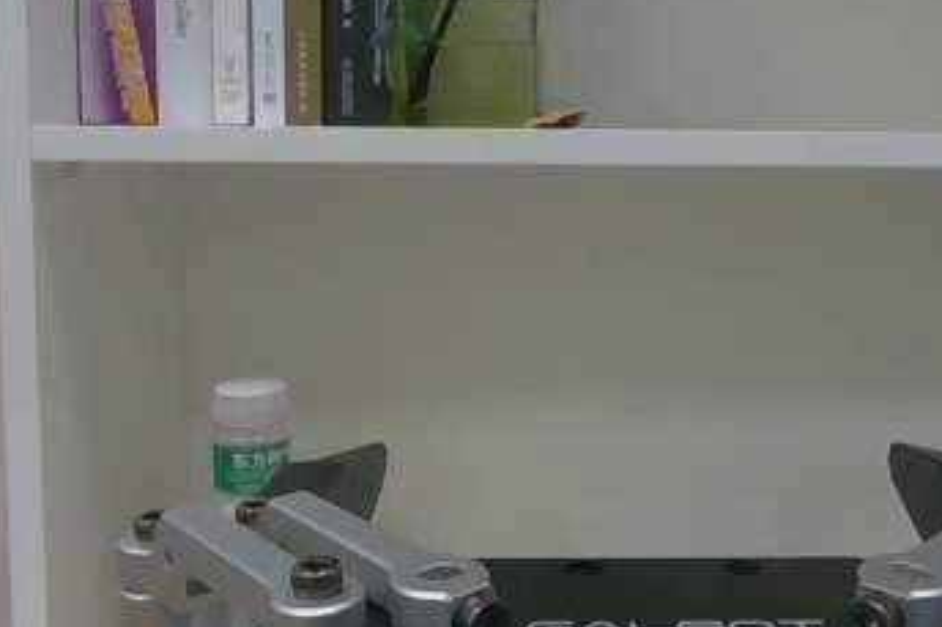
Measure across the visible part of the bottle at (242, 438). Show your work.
Actual size ≈ 3.9 cm
Opposite edges: (214, 438), (288, 438)
Size in the image = 288 - 214 = 74 px
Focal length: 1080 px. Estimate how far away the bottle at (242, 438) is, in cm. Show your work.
Depth = focal length · actual size / size in the image = 1080 · 3.9 / 74 = 56.9 cm
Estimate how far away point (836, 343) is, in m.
0.817
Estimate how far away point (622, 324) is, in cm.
80.6
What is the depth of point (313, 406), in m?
0.794
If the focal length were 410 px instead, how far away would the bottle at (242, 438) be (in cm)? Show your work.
Depth = focal length · actual size / size in the image = 410 · 3.9 / 74 = 21.6 cm
